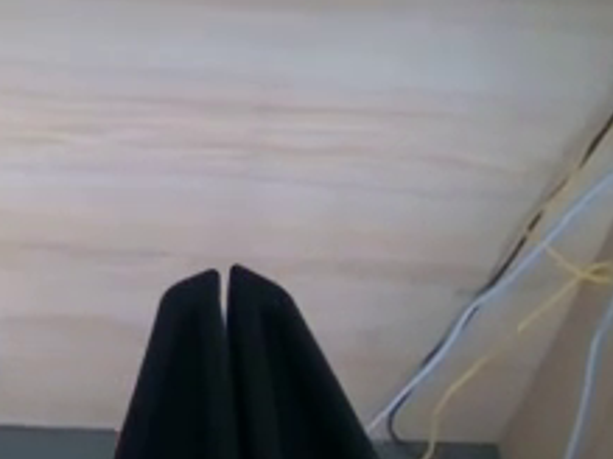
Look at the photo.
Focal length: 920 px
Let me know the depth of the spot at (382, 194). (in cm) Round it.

100

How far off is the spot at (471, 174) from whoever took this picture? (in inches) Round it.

40

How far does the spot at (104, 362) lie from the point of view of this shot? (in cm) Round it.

110

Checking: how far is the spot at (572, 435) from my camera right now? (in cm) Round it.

108

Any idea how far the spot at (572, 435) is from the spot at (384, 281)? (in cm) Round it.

27

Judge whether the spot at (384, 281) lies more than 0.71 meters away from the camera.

yes

